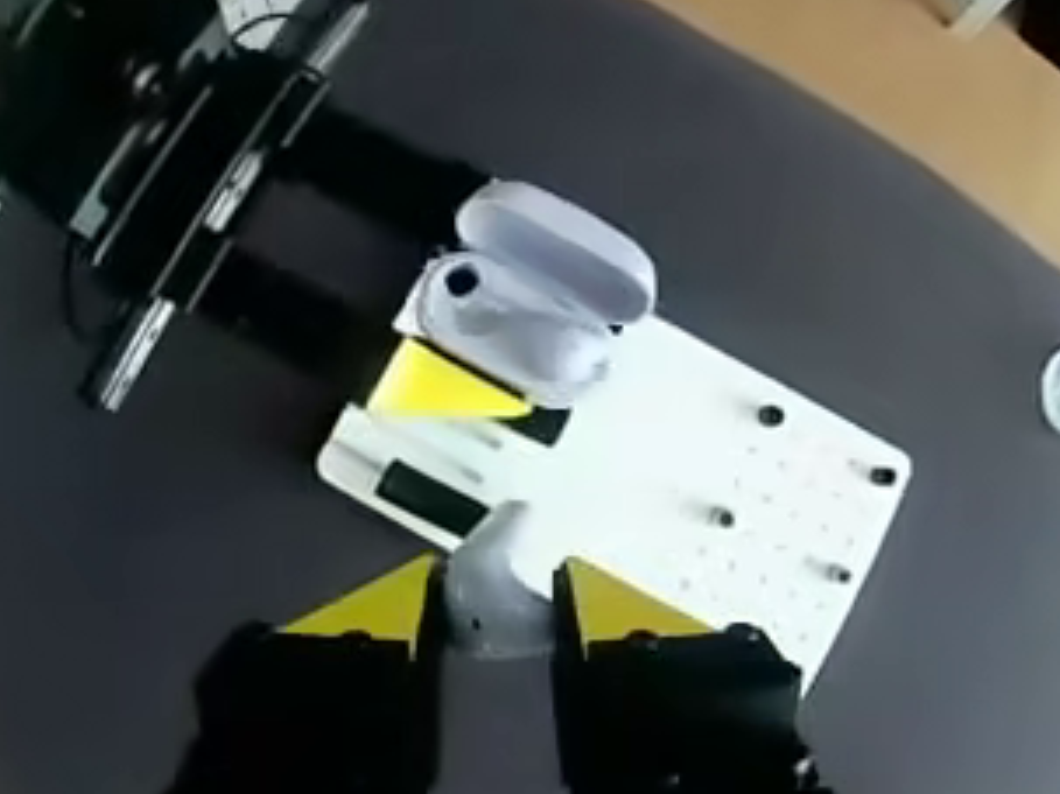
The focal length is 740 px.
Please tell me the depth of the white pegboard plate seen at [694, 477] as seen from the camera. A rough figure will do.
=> 37 cm
